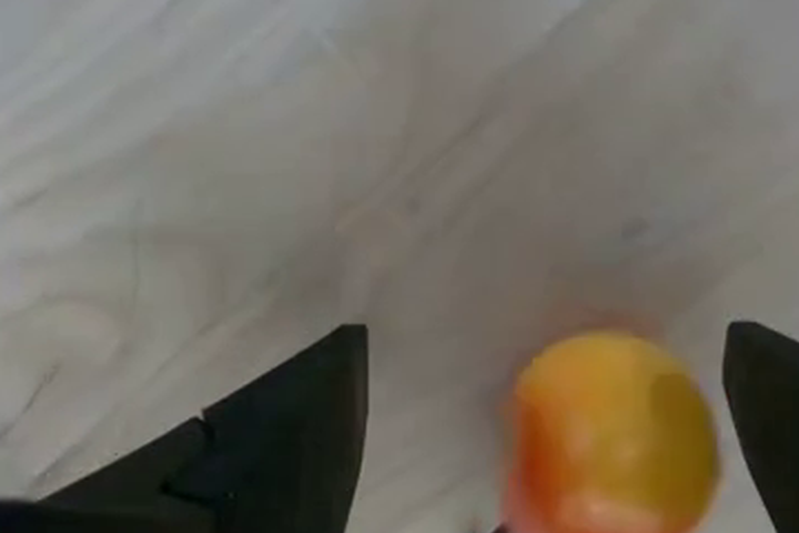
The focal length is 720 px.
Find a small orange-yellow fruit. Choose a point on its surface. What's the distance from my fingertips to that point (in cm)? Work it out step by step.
Where the fingertips would meet: pixel (545, 348), depth ≈ 11.0 cm
Small orange-yellow fruit: pixel (609, 445), depth ≈ 9.6 cm
Ahead = object depth - fingertip depth = 9.6 - 11.0 = -1.4 cm
Right of the fingertips ≈ 0.7 cm
Down from the fingertips ≈ 1.1 cm
Total distance = sqrt(ahead^2 + right^2 + down^2) = sqrt((-1.4)^2 + 0.7^2 + 1.1^2) = 1.9 cm
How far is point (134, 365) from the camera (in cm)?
11.3
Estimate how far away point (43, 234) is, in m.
0.106
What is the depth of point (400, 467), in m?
0.121
